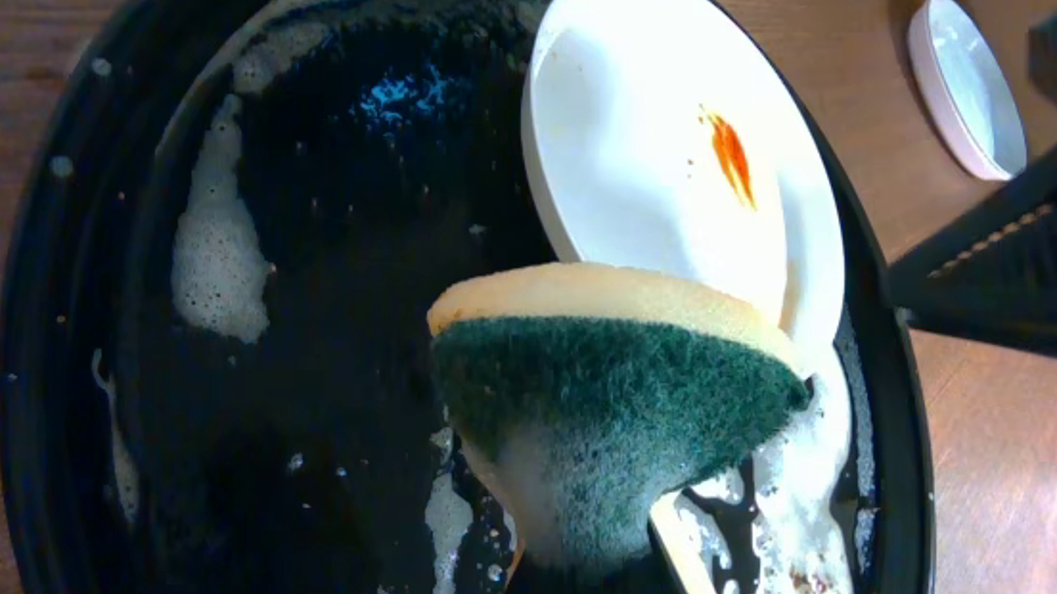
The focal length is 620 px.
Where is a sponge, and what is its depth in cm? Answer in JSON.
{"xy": [619, 382], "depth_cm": 7.8}
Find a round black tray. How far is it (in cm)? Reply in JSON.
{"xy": [184, 12], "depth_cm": 14.9}
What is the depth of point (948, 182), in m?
0.528
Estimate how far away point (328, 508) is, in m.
0.150
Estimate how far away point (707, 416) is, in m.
0.085
